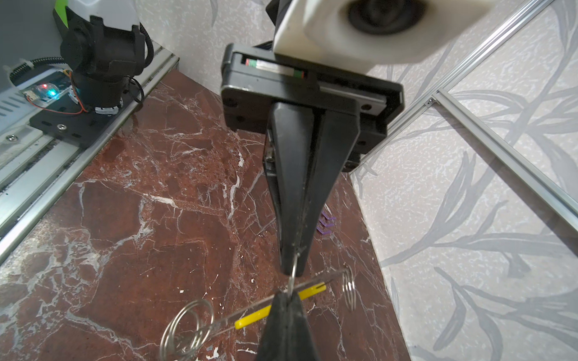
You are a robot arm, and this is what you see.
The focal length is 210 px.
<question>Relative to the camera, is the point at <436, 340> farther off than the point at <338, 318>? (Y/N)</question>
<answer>Y</answer>
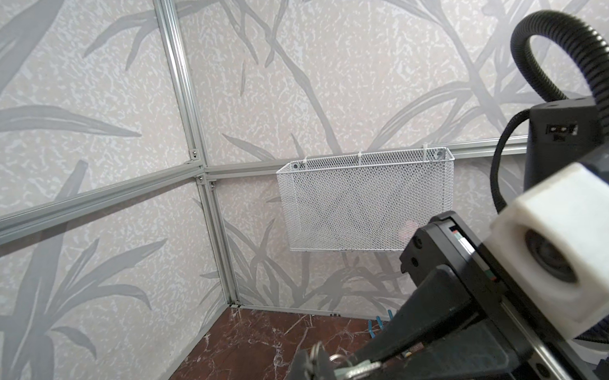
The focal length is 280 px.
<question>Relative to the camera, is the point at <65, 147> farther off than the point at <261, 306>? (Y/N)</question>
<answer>N</answer>
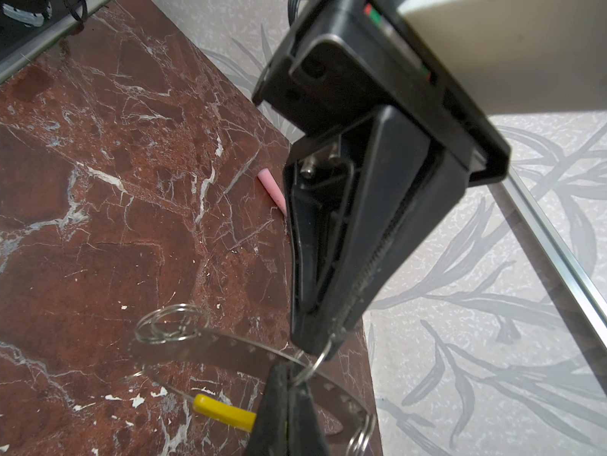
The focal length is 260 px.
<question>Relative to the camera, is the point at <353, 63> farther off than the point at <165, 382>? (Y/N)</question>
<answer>N</answer>
